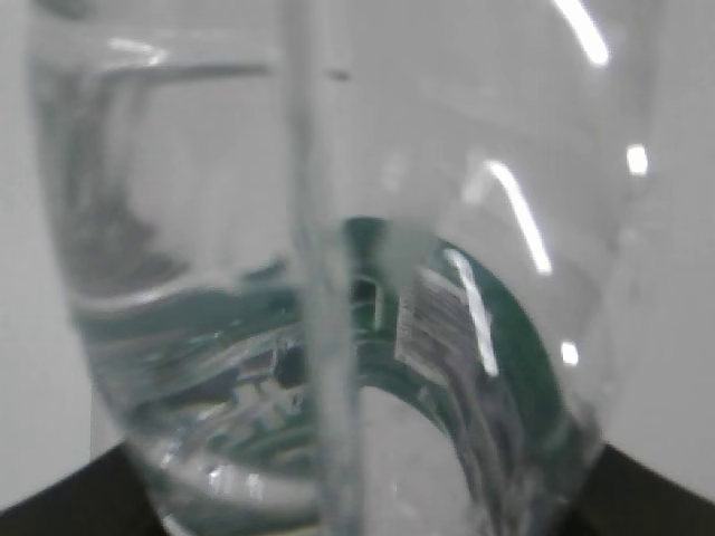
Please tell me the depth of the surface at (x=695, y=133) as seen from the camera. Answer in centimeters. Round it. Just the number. 30
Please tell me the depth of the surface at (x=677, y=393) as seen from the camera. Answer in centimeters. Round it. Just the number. 29
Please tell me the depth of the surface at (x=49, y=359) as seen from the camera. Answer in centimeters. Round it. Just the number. 36
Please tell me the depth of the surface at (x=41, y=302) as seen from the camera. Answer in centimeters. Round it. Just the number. 36
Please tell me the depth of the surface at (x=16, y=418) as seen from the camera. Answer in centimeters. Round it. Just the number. 33
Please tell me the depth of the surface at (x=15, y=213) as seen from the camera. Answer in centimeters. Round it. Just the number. 34
